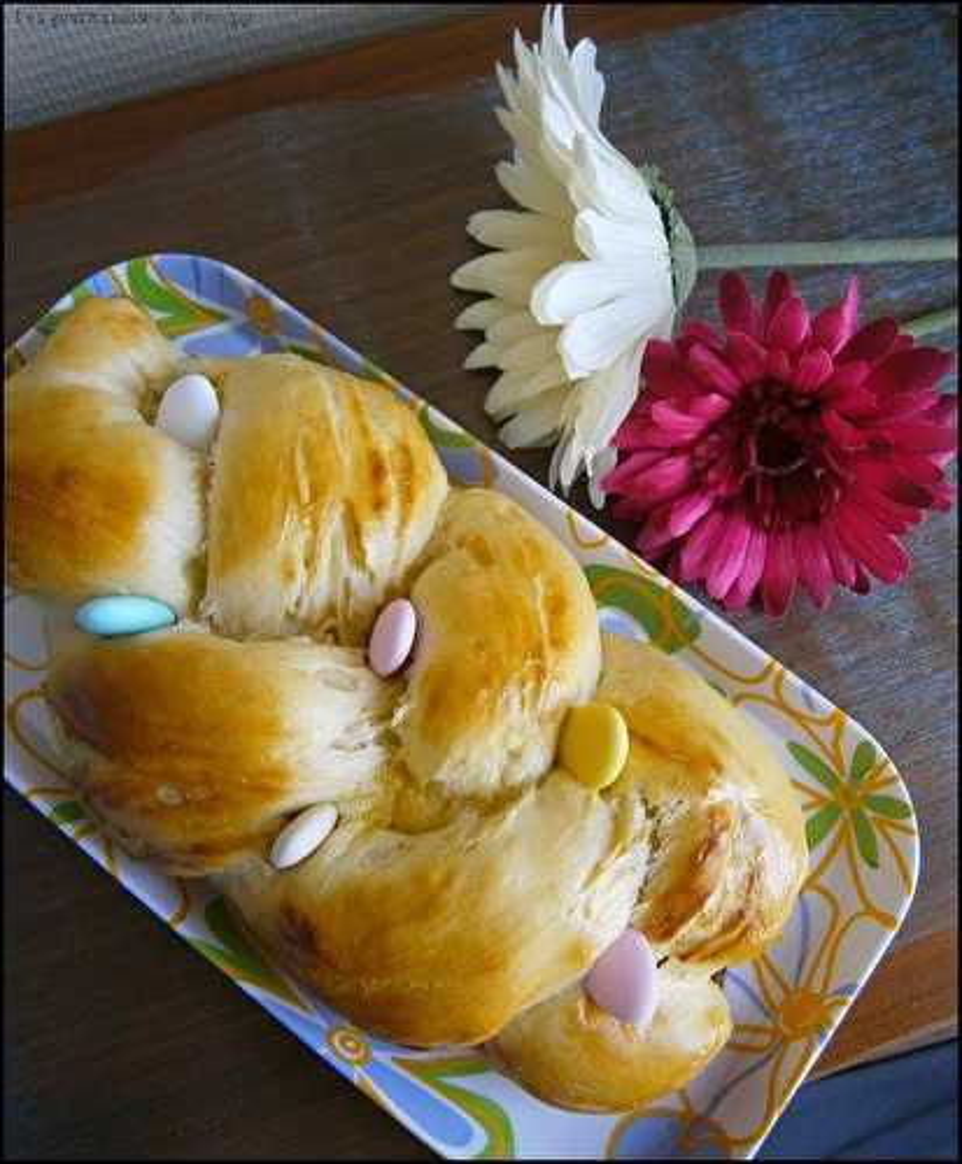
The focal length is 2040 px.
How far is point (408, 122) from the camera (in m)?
0.64
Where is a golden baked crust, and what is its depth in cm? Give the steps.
Position in the image: (392, 755)
Edge pixels: (15, 378), (727, 1034)
Size in the image = sqrt((727 - 15)^2 + (1034 - 378)^2) = 968 px
Real size: about 25.0 cm
Distance = focal length * real size / size in the image = 2040 * 25.0 / 968 = 52.7 cm
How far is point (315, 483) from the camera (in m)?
0.52
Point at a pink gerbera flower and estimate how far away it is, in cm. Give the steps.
Position in the image: (786, 450)
Edge pixels: (613, 510), (949, 366)
Size in the image = sqrt((949 - 613)^2 + (510 - 366)^2) = 366 px
Real size: about 10.1 cm
Distance = focal length * real size / size in the image = 2040 * 10.1 / 366 = 56.3 cm
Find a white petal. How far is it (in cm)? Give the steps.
Position in the image: (606, 399)
Edge pixels: (585, 448), (634, 345)
Size in the image = sqrt((634 - 585)^2 + (448 - 345)^2) = 114 px
Real size: about 3.1 cm
Distance = focal length * real size / size in the image = 2040 * 3.1 / 114 = 55.5 cm
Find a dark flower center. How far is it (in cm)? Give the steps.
Position in the image: (772, 457)
Edge pixels: (741, 394), (802, 522)
Size in the image = sqrt((802 - 741)^2 + (522 - 394)^2) = 142 px
Real size: about 3.9 cm
Distance = focal length * real size / size in the image = 2040 * 3.9 / 142 = 56.0 cm
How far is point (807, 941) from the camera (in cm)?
57.9
